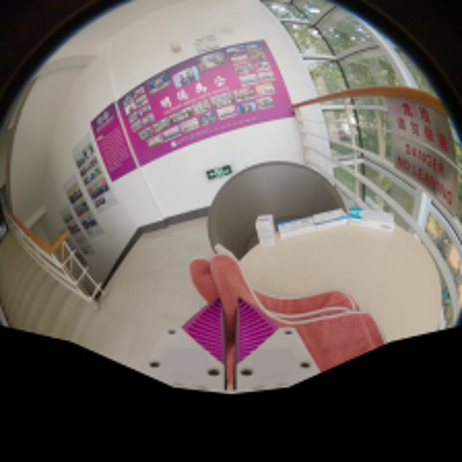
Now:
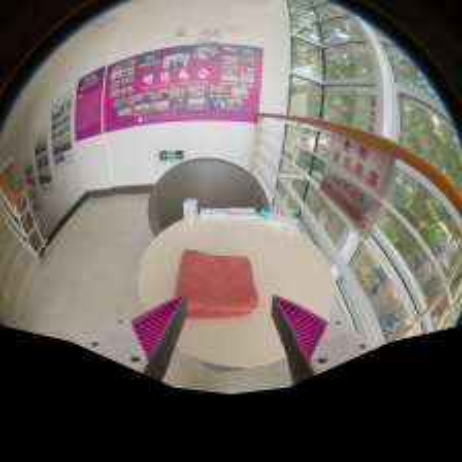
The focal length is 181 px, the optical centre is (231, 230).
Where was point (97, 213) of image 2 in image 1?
[156, 247]
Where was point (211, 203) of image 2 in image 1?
[281, 213]
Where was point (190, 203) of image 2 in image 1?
[264, 221]
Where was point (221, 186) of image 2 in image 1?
[285, 191]
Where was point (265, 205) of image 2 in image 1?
[339, 201]
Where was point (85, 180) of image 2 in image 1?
[134, 217]
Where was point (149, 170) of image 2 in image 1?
[201, 192]
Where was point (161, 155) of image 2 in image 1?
[209, 174]
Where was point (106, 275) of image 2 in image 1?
[174, 311]
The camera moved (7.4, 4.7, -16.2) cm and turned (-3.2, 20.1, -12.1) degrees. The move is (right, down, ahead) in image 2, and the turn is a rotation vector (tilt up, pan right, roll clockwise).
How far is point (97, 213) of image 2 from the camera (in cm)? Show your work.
In image 1: (156, 247)
Lens distortion: too large to triangulate
Estimated depth ≈ 202.0 cm
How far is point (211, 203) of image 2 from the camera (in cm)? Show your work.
In image 1: (281, 213)
Lens distortion: small
With the camera's turn undone = (281, 213) rotated by (3.2, -20.1, 12.1) degrees = (220, 207)
Disparity in x = 220 − 211 = 9 px, too small to triangulate
Estimated depth ≈ 130.8 cm
